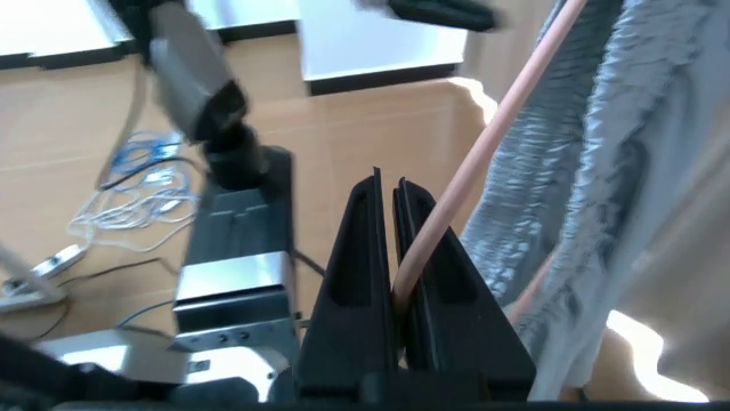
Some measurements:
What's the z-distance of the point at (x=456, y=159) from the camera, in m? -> 1.6
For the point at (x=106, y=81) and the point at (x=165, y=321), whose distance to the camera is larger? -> point at (x=106, y=81)
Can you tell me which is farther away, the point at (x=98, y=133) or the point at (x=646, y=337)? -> point at (x=98, y=133)
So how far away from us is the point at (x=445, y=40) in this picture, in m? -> 2.0
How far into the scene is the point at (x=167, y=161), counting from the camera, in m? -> 1.7
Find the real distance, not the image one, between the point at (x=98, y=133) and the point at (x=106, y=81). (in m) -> 0.6
